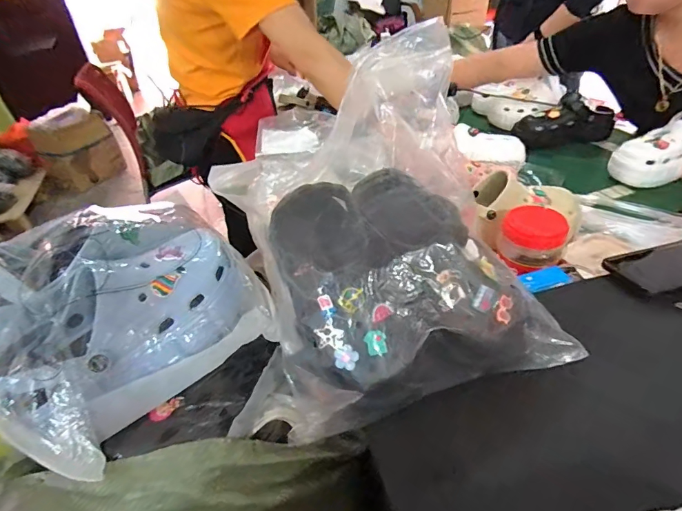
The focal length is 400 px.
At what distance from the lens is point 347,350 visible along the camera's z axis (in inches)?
14.81

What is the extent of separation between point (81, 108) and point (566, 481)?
8.361ft

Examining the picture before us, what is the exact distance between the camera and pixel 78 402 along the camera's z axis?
325mm

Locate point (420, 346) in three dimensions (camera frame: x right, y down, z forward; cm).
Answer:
(7.3, 8.3, 37.5)

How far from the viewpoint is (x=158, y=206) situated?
50.8 centimetres

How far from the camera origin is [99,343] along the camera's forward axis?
34.5 cm

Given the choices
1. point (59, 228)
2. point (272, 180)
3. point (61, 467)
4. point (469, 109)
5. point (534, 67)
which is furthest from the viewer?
point (469, 109)

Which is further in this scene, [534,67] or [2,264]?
[534,67]

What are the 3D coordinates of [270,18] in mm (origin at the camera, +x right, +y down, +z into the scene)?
(-115, -388, 646)

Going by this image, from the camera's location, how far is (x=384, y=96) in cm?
50.3

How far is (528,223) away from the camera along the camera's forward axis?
61.3 cm

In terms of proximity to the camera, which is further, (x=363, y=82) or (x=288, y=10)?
(x=288, y=10)

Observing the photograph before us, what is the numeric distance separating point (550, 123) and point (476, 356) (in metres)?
0.86

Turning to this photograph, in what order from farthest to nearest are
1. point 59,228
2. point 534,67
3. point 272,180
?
point 534,67 → point 272,180 → point 59,228

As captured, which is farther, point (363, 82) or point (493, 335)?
point (363, 82)

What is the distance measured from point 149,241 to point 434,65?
401 mm

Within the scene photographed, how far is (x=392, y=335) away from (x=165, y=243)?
0.26 m

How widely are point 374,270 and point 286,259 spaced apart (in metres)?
0.09

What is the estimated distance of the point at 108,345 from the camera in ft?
1.14

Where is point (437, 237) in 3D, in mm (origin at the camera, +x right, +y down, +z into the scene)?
(91, -18, 387)

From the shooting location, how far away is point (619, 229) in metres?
0.73

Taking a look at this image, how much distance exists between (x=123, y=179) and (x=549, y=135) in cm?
226.5

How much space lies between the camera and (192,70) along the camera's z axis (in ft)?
2.75
